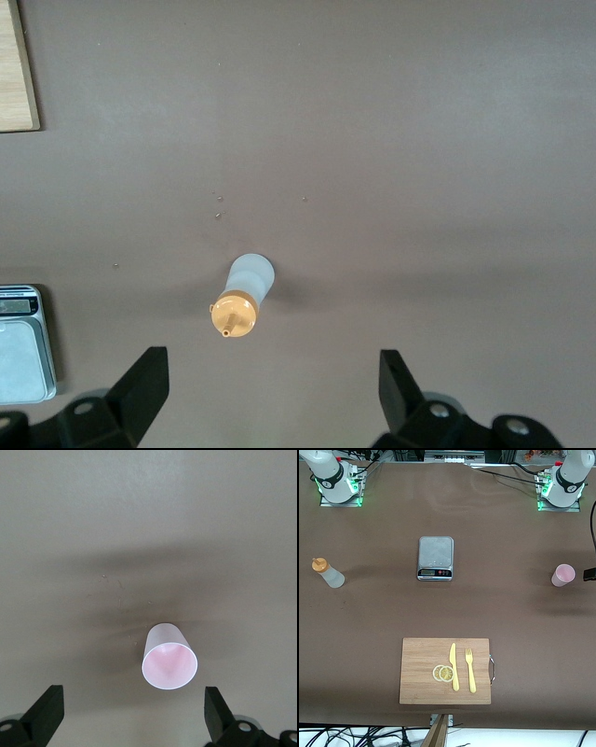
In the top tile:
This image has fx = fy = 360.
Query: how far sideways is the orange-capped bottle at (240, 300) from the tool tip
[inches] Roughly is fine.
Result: About 2 in left, I think.
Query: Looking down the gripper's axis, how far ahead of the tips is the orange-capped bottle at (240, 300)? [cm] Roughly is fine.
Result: The orange-capped bottle at (240, 300): 24 cm.
